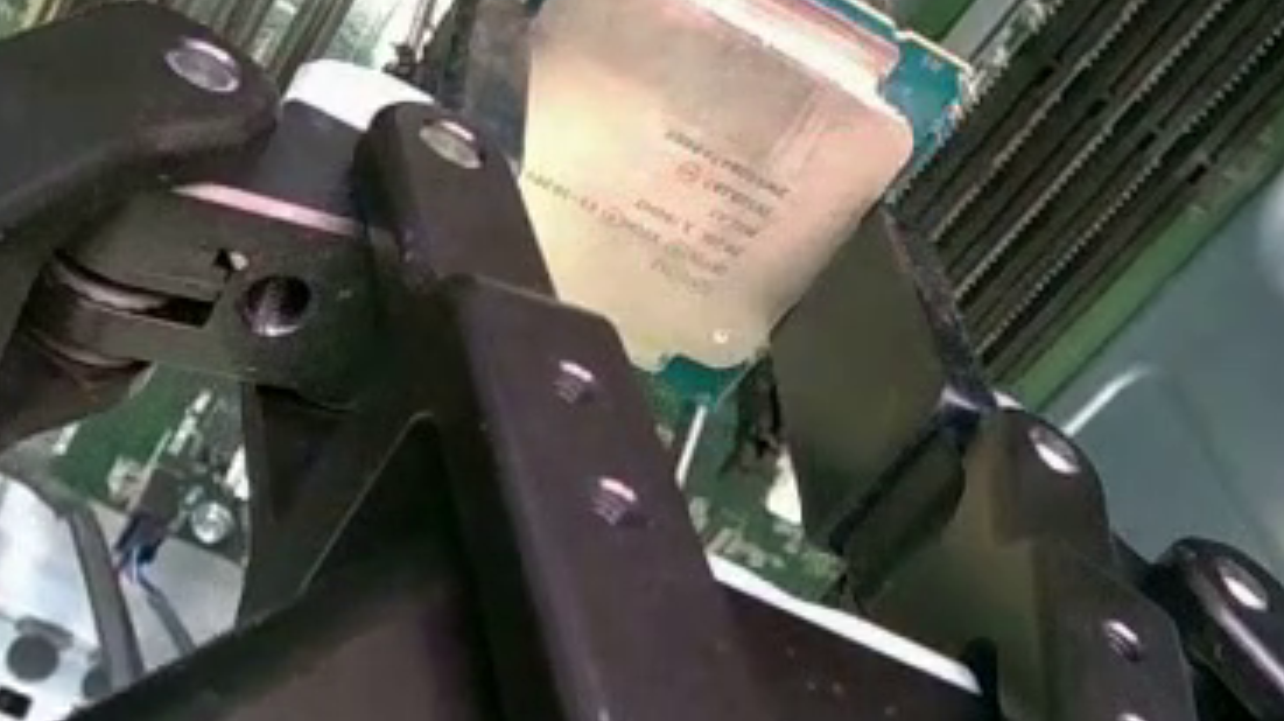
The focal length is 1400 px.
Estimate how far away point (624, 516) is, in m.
0.078
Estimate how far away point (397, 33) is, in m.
0.205
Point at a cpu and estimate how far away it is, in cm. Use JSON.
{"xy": [715, 166], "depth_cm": 14.7}
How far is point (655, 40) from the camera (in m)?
0.140
